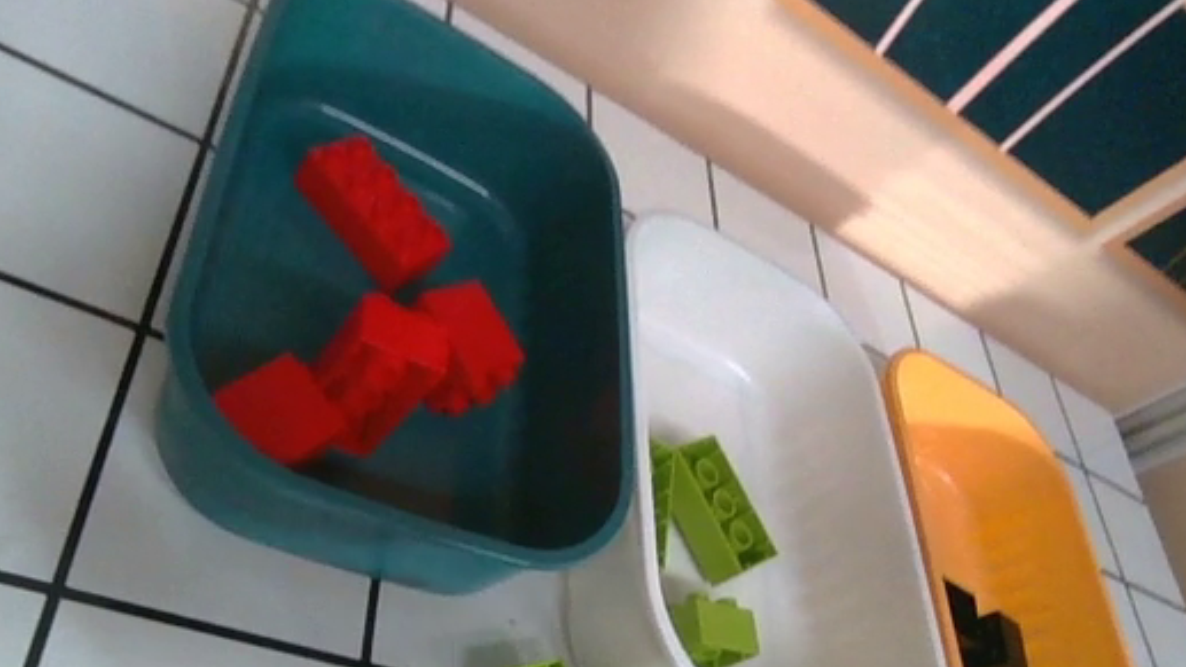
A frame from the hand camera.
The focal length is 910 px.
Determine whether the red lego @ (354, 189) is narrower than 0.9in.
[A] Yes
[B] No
[B]
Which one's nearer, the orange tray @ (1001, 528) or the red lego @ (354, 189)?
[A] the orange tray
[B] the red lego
[B]
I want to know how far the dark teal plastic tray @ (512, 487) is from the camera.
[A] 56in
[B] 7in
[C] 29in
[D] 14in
[D]
